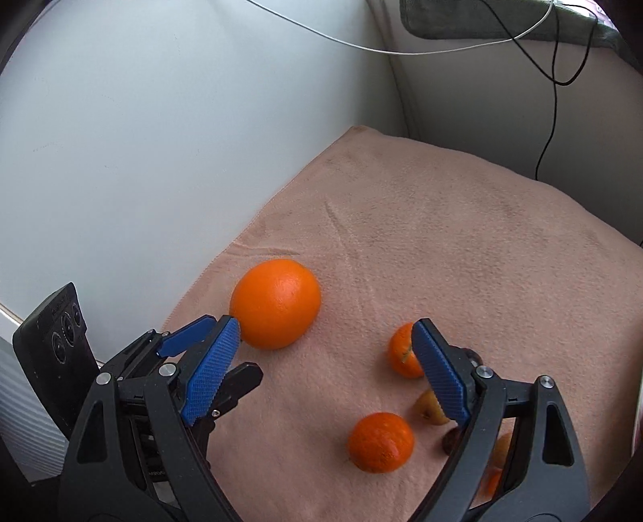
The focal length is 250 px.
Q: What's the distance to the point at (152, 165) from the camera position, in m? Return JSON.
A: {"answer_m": 0.179}
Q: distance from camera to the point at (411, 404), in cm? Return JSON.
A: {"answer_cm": 13.2}
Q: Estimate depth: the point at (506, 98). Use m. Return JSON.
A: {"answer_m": 0.222}
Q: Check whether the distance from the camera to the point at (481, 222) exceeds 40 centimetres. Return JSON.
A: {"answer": false}
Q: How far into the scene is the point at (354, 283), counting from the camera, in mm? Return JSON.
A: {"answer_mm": 199}
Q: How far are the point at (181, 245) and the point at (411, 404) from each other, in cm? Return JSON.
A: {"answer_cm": 26.0}
